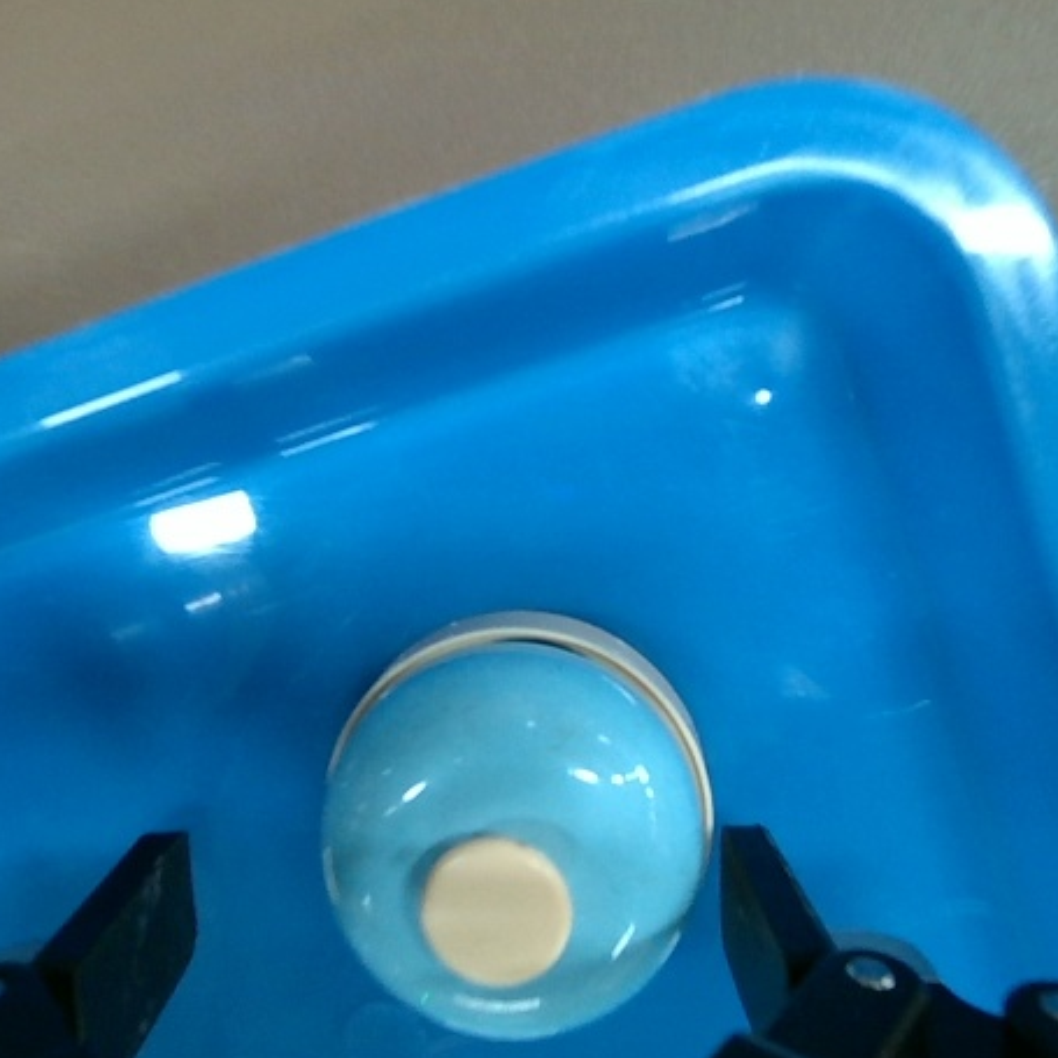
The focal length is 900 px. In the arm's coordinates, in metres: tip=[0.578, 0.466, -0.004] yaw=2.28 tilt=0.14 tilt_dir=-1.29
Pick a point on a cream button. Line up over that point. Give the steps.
Cream button: at (496, 898)
Going straight down, the gripper lands at: (454, 844)
Error right in the picture ≈ 0.015 m
Error up in the picture ≈ 0.012 m, ignoring height (the point only appears below the landing spot because of the viewpoint)
Picture right, in the arm's axes = (cos(yaw), sin(yaw)) = (cos(2.28), sin(2.28)) = (-0.651, 0.759)
Picture up, in the arm's axes = (-sin(yaw), cos(yaw)) = (-0.759, -0.651)
Move = error right * picture right + error up * picture up = 0.015 * (-0.651, 0.759) + 0.012 * (-0.759, -0.651) = (-0.019, 0.004) m
Target = tip + move = (0.578, 0.466) + (-0.019, 0.004) = (0.559, 0.470) m
Distance to move = sqrt((-0.019)^2 + 0.004^2) = 0.019 m
Already lined up (within 0.02 m)? 0.019 < 0.02, so yes
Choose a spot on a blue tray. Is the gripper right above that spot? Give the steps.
Blue tray: at (728, 384)
Going straight down, the gripper lands at: (454, 844)
Error right in the picture ≈ 0.049 m
Error up in the picture ≈ 0.082 m
Picture right, in the arm's axes = (cos(yaw), sin(yaw)) = (cos(2.28), sin(2.28)) = (-0.651, 0.759)
Picture up, in the arm's axes = (-sin(yaw), cos(yaw)) = (-0.759, -0.651)
Move = error right * picture right + error up * picture up = 0.049 * (-0.651, 0.759) + 0.082 * (-0.759, -0.651) = (-0.094, -0.016) m
Target = tip + move = (0.578, 0.466) + (-0.094, -0.016) = (0.484, 0.450) m
Distance to move = sqrt((-0.094)^2 + (-0.016)^2) = 0.095 m
Lined up (within 0.02 m)? 0.095 >= 0.02, so no
